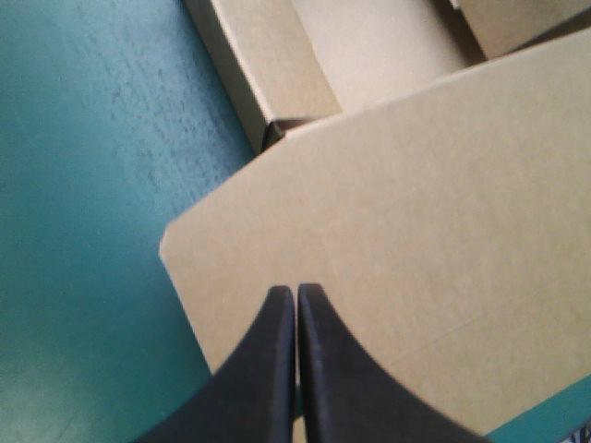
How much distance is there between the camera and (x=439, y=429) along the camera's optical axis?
6.0 cm

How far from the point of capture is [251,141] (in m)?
0.370

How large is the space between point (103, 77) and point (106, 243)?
0.451ft

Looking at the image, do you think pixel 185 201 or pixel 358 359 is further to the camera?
pixel 185 201

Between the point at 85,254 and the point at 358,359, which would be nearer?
the point at 358,359

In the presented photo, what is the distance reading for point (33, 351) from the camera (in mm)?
327

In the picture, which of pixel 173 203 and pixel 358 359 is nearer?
pixel 358 359

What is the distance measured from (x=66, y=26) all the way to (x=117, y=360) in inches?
10.71

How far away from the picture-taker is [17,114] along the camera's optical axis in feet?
1.183

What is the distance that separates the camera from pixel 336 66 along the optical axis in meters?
0.409

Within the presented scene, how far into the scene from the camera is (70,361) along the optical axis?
0.329 meters

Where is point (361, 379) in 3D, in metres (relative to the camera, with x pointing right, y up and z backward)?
(0.011, -0.029, -0.075)

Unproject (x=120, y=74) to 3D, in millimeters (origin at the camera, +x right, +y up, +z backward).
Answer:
(-141, 103, -381)

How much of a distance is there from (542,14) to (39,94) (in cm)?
40.3

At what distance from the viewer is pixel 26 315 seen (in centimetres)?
33.1

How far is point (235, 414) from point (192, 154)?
1.065 feet

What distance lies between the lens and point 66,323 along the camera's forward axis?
13.13 inches
